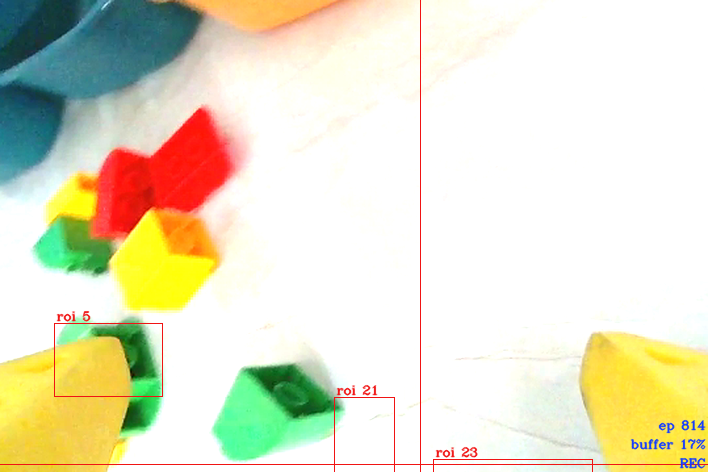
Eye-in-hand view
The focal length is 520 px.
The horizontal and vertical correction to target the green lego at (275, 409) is 1.0 in left and 3.3 in down.
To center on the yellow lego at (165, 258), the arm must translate left.
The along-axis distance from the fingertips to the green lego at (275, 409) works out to 2.2 in.
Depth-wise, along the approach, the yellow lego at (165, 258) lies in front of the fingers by 4.9 in.
